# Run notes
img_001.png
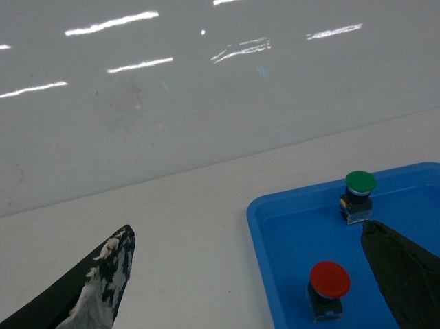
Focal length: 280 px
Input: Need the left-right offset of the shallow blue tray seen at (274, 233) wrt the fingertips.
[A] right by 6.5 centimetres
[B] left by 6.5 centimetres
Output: A
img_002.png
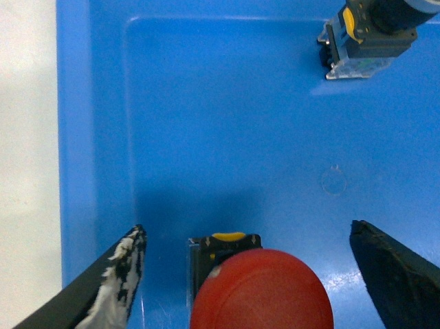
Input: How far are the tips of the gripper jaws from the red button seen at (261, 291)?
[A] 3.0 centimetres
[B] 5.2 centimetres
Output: A
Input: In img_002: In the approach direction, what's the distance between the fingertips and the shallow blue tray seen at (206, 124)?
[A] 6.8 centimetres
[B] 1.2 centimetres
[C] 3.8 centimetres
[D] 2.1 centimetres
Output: A
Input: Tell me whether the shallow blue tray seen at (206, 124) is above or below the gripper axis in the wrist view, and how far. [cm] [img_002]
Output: Up by 1.6 centimetres.
